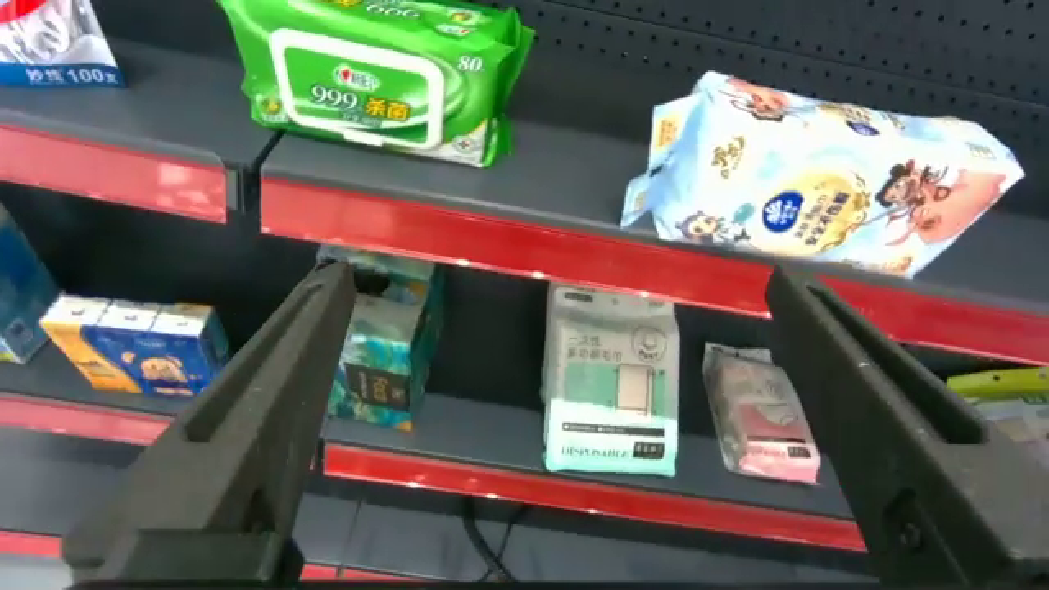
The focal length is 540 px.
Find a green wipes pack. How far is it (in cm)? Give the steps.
Pixel: (377, 72)
Opposite edges: (237, 45), (511, 91)
Size in the image = sqrt((511 - 237)**2 + (91 - 45)**2) = 278 px
Real size ~ 18.4 cm
Distance = focal length * real size / size in the image = 540 * 18.4 / 278 = 35.7 cm
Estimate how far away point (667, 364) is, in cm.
70.2
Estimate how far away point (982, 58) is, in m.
0.56
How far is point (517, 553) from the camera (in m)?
0.93
